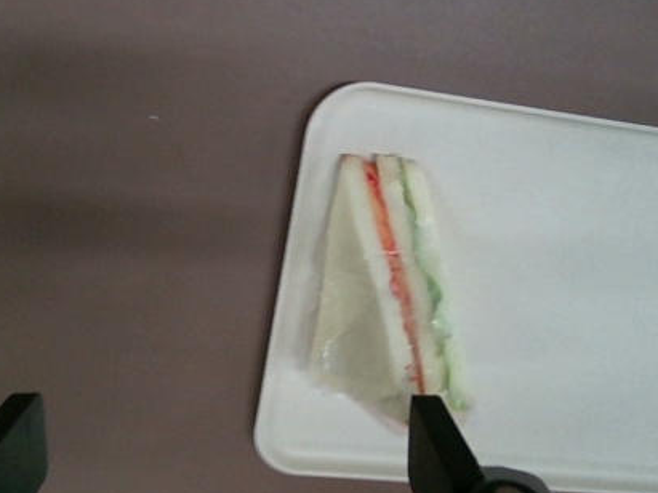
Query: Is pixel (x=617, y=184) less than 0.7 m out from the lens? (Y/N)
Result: Y
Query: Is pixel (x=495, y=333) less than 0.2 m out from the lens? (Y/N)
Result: N
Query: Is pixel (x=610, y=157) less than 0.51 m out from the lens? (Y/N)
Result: Y
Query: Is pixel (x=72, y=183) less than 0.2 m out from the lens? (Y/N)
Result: N
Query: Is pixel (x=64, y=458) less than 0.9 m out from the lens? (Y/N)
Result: Y
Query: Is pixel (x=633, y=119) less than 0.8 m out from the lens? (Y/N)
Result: Y
